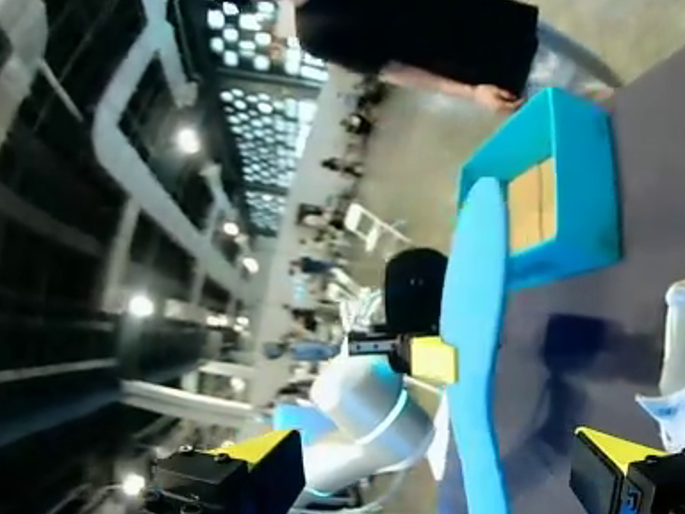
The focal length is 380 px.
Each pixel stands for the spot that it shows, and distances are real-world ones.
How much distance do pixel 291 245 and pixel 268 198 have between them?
1.38 metres

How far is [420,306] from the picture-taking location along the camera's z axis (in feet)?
1.07

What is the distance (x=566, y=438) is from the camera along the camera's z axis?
0.49 m

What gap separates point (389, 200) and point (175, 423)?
5.84 meters

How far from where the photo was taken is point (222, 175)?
791.5 cm

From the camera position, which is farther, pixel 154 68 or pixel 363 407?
pixel 154 68

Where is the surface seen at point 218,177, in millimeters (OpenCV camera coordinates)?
(-2726, -1711, 7704)

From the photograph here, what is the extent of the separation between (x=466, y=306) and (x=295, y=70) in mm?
7570

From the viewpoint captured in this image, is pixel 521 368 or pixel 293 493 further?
pixel 521 368

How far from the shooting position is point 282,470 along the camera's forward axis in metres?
0.10

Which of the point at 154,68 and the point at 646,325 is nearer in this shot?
the point at 646,325

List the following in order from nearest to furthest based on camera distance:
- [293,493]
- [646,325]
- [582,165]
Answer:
[293,493]
[646,325]
[582,165]

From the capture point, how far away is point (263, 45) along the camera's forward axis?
244.22 inches

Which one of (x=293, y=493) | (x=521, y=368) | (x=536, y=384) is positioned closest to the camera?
(x=293, y=493)

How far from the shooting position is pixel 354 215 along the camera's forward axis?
4.93 m

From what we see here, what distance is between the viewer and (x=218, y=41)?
20.229ft

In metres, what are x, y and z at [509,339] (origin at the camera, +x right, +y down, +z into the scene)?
(0.357, 0.178, 0.739)

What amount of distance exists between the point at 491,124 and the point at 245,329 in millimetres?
6156

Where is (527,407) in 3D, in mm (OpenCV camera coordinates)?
(348, 292, 619)

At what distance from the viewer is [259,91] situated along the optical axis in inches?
277.23

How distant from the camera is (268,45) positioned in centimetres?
621.0

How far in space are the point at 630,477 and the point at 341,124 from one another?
768.1cm

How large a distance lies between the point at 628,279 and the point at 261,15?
22.729 ft
